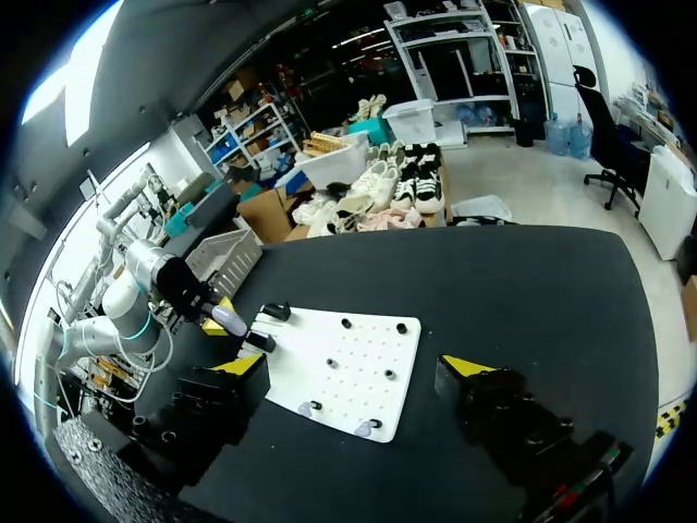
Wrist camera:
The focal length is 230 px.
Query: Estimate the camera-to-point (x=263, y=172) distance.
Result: roughly 3368mm
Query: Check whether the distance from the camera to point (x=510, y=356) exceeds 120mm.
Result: yes
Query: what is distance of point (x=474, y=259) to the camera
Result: roughly 310mm
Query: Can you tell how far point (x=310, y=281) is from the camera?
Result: roughly 427mm
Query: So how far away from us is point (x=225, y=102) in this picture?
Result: roughly 2883mm
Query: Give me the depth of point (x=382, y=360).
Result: roughly 263mm
